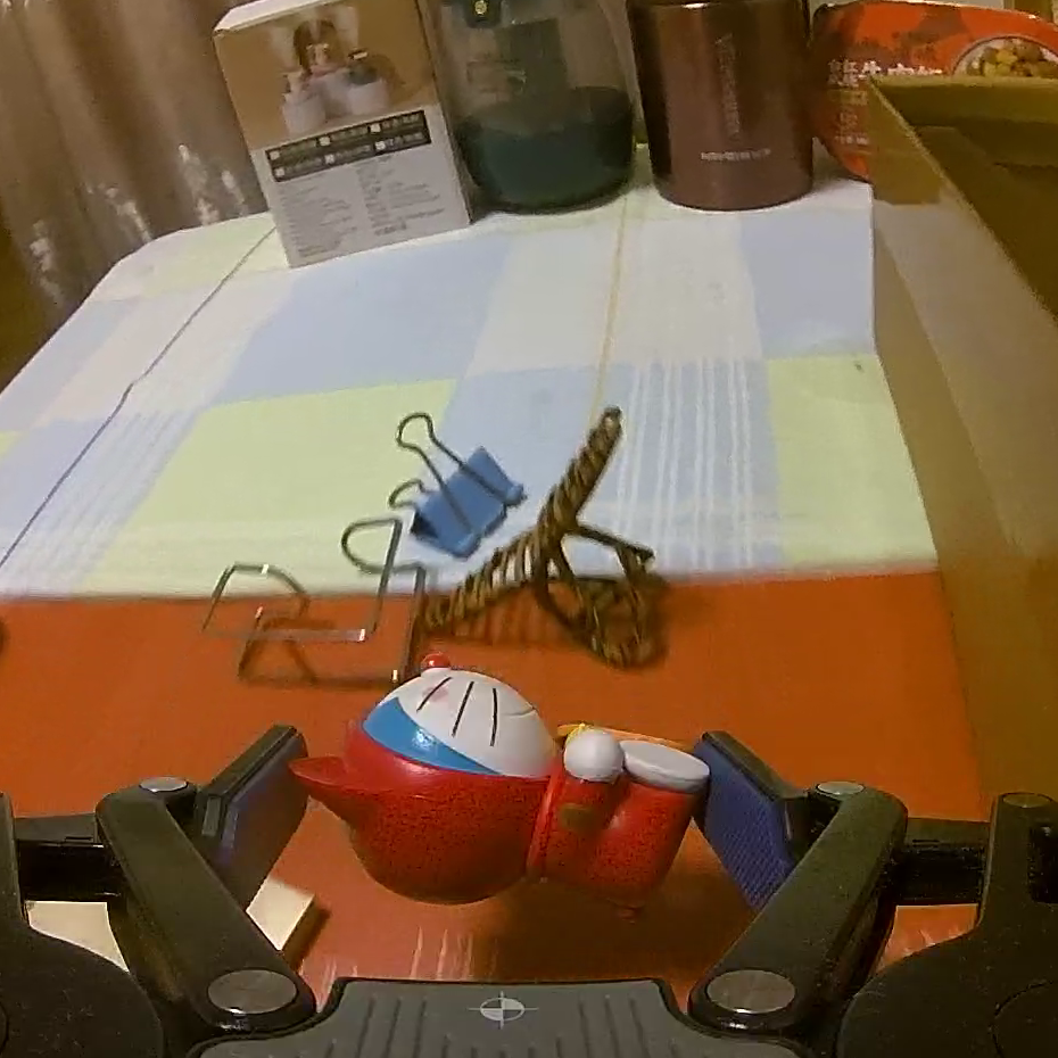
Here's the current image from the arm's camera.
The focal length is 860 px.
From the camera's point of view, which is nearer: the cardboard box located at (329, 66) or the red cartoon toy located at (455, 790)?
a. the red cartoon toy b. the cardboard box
a. the red cartoon toy
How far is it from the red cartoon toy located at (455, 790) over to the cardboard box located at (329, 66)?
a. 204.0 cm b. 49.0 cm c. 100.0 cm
b. 49.0 cm
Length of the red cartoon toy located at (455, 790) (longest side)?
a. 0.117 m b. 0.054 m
b. 0.054 m
